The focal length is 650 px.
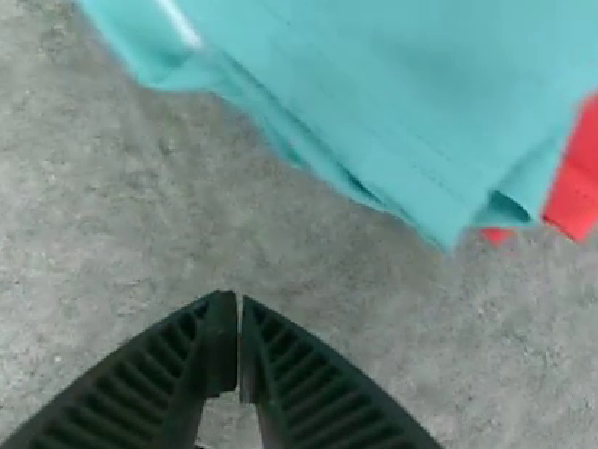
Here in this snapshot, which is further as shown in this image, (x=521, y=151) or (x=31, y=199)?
(x=31, y=199)

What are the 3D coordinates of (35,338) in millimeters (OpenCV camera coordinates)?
(-101, 44, 250)

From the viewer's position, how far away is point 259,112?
0.173 meters

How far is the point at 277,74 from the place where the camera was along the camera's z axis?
0.158 meters

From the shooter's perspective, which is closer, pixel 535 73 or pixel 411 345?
pixel 535 73

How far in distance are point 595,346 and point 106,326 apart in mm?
189

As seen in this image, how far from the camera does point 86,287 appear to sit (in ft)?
0.803

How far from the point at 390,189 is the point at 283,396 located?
7.1cm

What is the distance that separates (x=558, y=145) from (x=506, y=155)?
17mm

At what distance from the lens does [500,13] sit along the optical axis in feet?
0.508

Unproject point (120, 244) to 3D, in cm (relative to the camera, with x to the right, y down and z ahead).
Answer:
(-6.6, 0.7, 24.0)

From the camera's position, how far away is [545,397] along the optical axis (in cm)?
25.9

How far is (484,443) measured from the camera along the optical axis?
259 mm

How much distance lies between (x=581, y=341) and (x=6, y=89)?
0.232 m

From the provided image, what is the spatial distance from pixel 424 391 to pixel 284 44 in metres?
0.156

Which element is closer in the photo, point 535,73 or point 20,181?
point 535,73

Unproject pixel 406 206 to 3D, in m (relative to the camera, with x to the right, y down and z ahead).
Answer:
(0.026, -0.004, 0.161)

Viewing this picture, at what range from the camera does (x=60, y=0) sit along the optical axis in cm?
21.4

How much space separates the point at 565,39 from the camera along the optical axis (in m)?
0.157

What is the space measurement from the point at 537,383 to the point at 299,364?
17.7cm

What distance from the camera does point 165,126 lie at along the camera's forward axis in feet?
0.749
